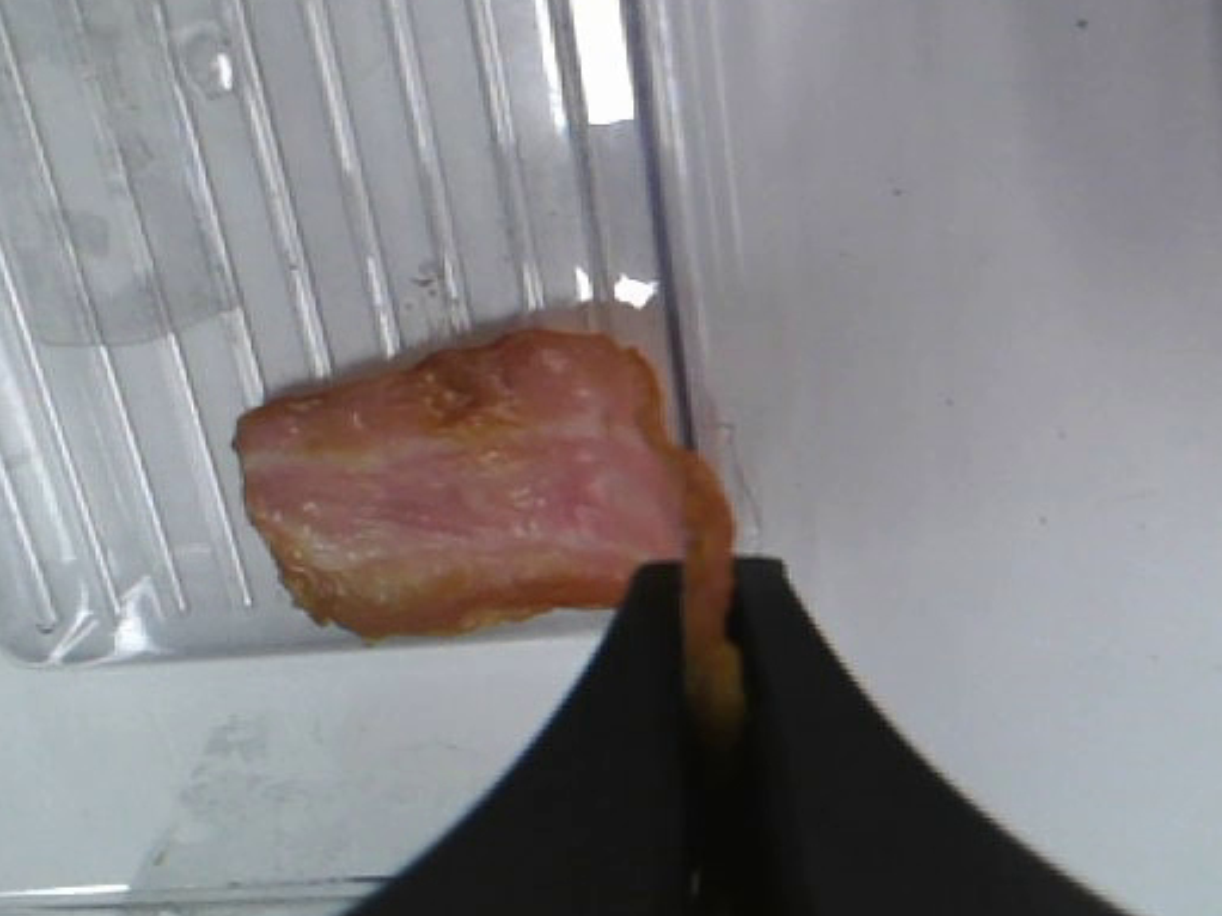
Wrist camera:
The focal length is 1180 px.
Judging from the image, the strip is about seven centimetres long.
